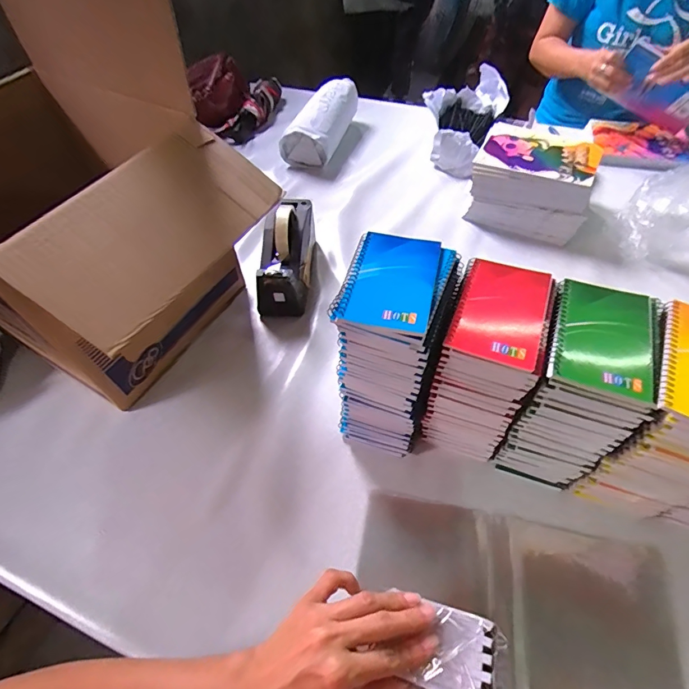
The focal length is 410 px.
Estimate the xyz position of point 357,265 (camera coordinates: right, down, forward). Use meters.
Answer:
(0.013, -0.081, 0.419)

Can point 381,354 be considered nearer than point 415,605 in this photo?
No

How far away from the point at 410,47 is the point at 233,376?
142.1 cm

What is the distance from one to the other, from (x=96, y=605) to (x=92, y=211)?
0.42 meters

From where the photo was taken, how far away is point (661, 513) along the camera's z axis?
0.48m

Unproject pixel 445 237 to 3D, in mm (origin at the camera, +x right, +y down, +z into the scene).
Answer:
(192, -203, 783)

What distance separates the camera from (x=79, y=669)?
312 millimetres

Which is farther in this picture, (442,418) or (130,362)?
(130,362)

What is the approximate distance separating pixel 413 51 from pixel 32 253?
1.49 meters

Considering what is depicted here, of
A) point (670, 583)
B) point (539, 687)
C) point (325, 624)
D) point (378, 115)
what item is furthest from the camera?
point (378, 115)

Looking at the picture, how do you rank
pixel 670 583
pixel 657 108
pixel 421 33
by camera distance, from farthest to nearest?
pixel 421 33 > pixel 657 108 > pixel 670 583

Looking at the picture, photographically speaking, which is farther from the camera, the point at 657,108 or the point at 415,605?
the point at 657,108

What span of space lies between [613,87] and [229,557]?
1098mm

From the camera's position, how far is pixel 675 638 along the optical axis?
16.52 inches

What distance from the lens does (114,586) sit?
1.502 feet

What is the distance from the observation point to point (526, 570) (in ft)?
1.52

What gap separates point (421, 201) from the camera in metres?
0.85

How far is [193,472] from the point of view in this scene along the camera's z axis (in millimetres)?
536

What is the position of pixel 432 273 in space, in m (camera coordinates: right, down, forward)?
(0.088, -0.071, 0.413)

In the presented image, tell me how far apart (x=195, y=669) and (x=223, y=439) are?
0.924 feet

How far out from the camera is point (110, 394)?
1.848 feet

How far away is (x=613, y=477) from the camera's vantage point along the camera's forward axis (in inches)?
17.39

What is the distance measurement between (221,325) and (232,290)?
0.202ft
